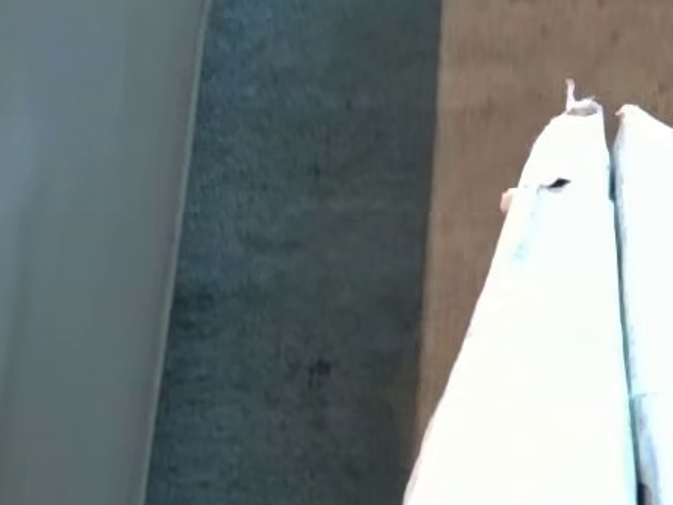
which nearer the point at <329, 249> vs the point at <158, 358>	The point at <158, 358>
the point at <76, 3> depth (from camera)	41.2 cm
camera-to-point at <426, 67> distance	75.5 cm
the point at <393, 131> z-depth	75.0 cm
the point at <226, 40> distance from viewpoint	79.0 cm
